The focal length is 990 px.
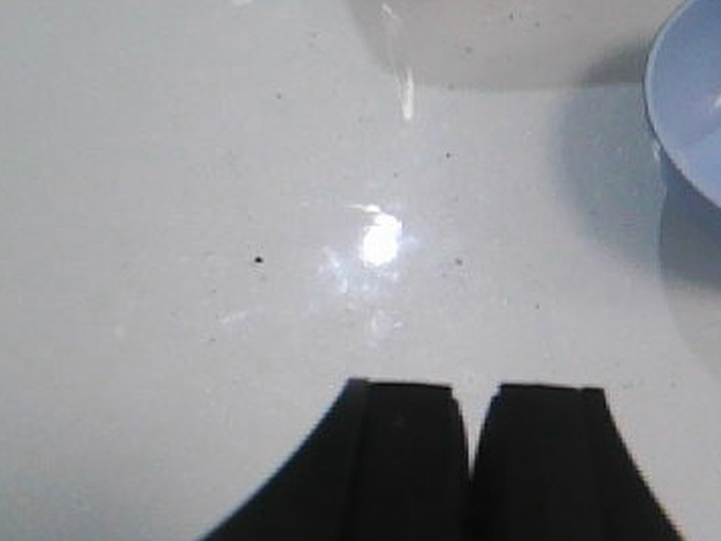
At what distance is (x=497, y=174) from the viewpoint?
0.40 m

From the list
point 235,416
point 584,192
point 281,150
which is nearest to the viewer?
point 235,416

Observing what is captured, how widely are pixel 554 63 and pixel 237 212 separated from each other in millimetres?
152

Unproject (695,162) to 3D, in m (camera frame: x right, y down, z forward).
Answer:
(0.135, -0.044, 0.388)

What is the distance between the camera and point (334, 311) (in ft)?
1.24

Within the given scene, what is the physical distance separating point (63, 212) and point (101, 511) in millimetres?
128

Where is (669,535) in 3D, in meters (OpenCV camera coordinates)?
(0.027, 0.024, 0.087)

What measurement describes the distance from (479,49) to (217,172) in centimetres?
12.8

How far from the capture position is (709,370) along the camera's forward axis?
34.9cm

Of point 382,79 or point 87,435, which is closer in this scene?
point 87,435

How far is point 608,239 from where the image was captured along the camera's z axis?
38.1 centimetres

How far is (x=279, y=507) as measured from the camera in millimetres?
89

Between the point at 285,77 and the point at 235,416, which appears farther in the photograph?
the point at 285,77

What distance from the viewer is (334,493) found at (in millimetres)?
91

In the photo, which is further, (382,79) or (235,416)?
(382,79)

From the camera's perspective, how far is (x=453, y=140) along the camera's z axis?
413 millimetres

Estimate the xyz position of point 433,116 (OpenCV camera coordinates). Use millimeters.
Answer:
(31, -66, 421)

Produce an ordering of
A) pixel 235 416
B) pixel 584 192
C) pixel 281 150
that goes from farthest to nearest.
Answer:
pixel 281 150 → pixel 584 192 → pixel 235 416

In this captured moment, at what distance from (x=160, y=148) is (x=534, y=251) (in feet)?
0.54

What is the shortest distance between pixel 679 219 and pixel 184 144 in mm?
208

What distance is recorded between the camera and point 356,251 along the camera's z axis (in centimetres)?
39.2

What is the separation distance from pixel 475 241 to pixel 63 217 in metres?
0.17

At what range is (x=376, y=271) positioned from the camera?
1.266 feet
